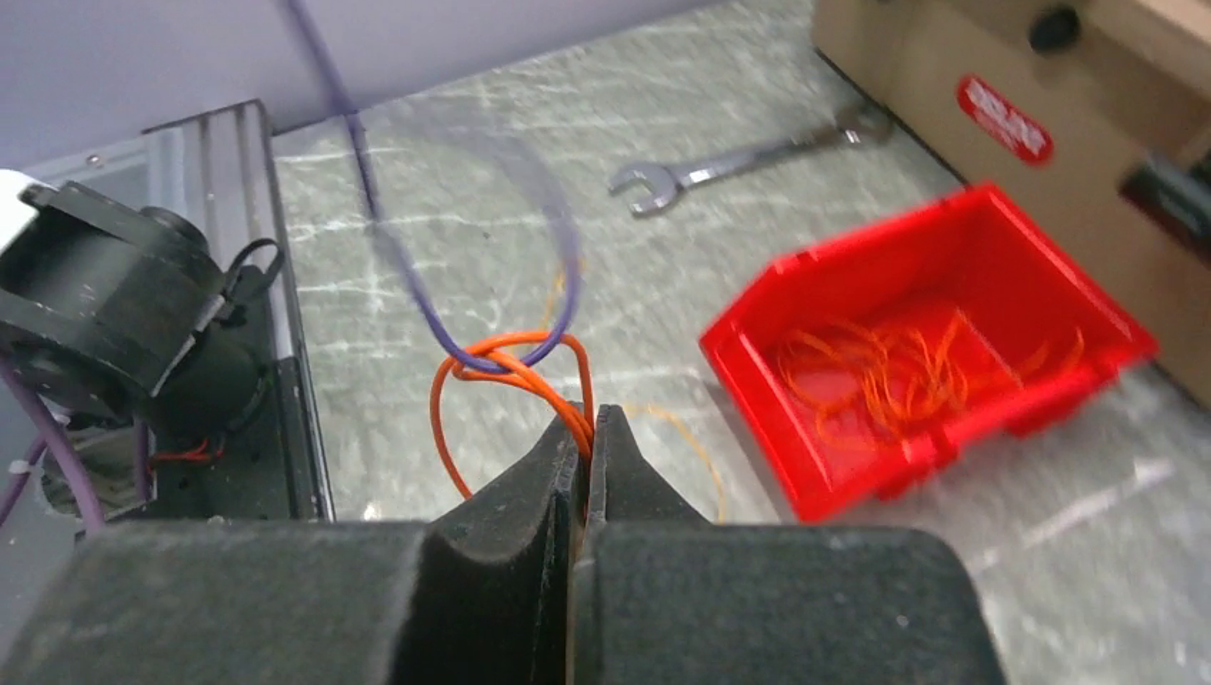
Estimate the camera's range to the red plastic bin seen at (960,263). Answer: I'd estimate 0.371 meters.
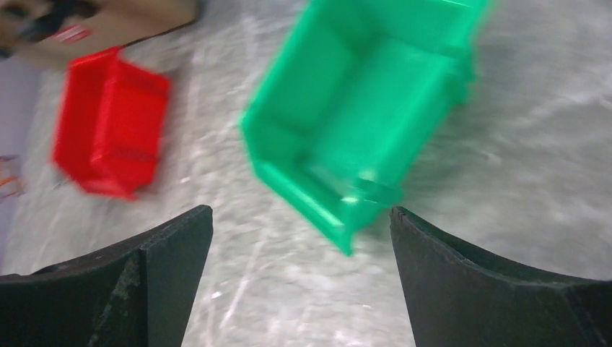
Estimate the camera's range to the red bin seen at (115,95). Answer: I'd estimate 0.364 meters.
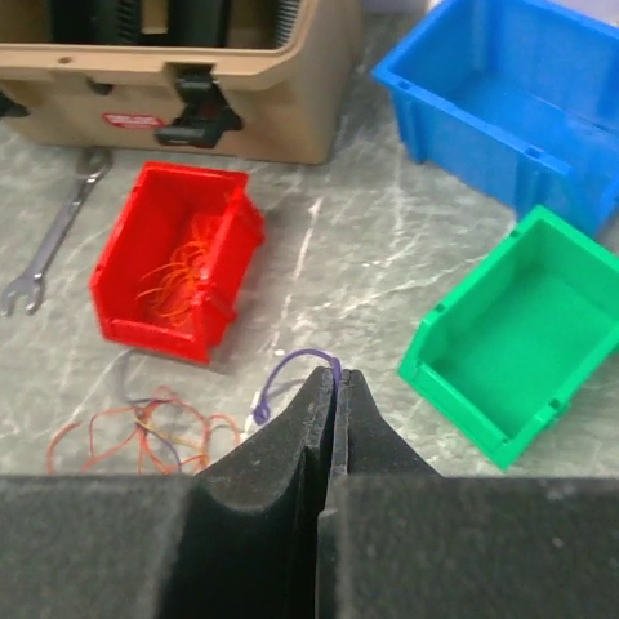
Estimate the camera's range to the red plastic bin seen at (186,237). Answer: I'd estimate 0.613 meters.
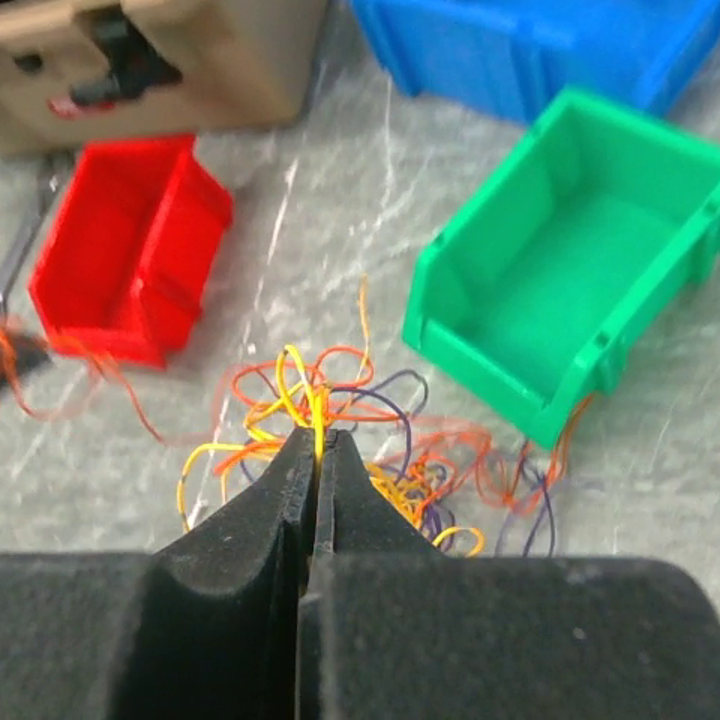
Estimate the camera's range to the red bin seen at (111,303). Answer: I'd estimate 0.587 meters.
